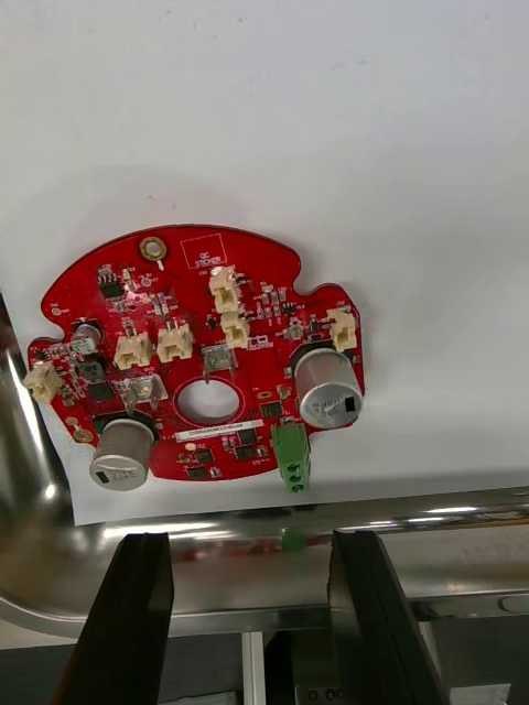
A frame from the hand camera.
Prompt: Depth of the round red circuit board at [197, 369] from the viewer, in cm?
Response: about 12.1 cm

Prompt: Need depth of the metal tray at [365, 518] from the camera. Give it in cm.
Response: about 15.3 cm

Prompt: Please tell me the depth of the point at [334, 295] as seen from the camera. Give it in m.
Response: about 0.110 m

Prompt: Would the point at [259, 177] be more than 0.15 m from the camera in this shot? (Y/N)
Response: N

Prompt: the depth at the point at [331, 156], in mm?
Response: about 107 mm

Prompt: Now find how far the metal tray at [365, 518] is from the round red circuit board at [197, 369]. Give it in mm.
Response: about 84 mm

